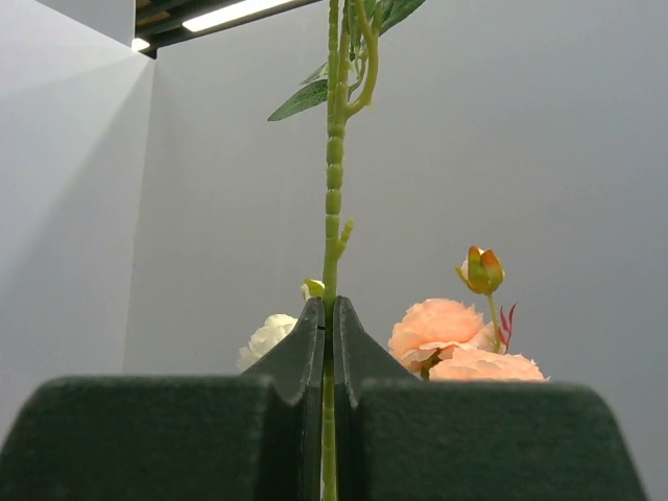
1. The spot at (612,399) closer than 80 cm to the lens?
Yes
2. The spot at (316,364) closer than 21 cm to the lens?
Yes
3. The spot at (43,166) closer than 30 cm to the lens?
No
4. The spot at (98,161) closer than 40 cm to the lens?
No
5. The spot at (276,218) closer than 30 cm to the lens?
No
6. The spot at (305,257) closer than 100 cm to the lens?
Yes
